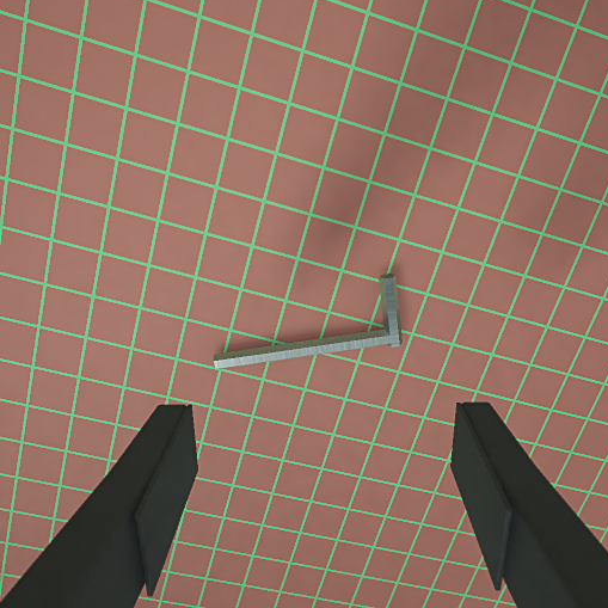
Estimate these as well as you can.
In which lateral direction, left or right, does the point at (85, 94) sit relative to the gripper?

left

How far left/right must the TCP travel to sit in line with the point at (563, 444)?

9.3 centimetres right

From the fingertips, how far forward (along the gripper axis) is the hex key seen at (329, 343)?

4.6 centimetres

Check: the point at (465, 587) lies to the left of the end effector? (Y/N)

N

